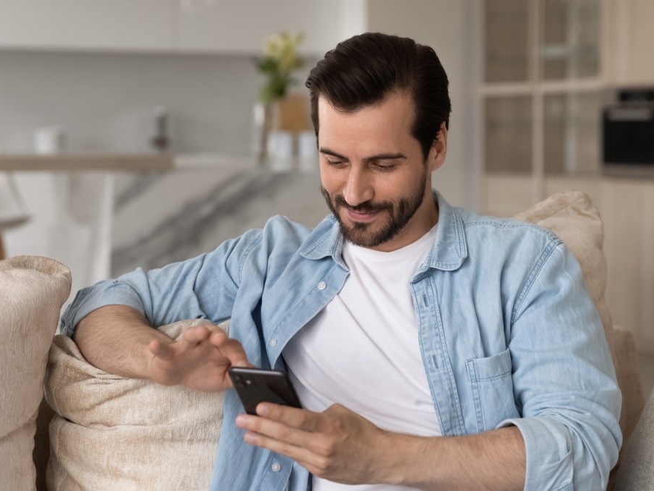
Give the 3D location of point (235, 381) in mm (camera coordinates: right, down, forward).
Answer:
(-112, 166, 1176)

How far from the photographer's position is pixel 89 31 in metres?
5.46

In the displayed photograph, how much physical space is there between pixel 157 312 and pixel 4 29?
421 centimetres

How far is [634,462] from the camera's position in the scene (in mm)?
1438

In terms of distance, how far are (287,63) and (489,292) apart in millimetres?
2889

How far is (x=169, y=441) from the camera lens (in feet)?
4.72

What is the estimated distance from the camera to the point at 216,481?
1439 millimetres

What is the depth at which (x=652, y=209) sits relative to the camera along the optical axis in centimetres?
442

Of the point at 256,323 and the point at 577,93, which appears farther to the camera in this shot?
the point at 577,93

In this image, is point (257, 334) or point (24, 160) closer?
point (257, 334)

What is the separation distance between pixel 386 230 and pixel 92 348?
1.57 ft

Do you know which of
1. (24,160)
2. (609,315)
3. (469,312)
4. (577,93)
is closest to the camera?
(469,312)

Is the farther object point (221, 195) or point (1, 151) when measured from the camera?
point (1, 151)

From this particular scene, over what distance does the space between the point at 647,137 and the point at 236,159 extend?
2.24m

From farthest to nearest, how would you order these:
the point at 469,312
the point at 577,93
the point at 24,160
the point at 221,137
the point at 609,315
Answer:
the point at 221,137 → the point at 577,93 → the point at 24,160 → the point at 609,315 → the point at 469,312

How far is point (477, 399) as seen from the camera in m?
1.39

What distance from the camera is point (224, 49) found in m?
5.70

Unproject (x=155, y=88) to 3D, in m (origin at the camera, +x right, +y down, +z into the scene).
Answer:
(-1.05, -0.96, 5.96)

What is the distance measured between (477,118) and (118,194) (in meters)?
2.65

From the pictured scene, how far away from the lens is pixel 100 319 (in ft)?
4.86

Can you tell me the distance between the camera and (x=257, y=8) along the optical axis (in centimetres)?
573

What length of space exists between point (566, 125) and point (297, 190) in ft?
6.25

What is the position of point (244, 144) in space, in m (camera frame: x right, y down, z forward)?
(-0.53, -0.65, 6.21)
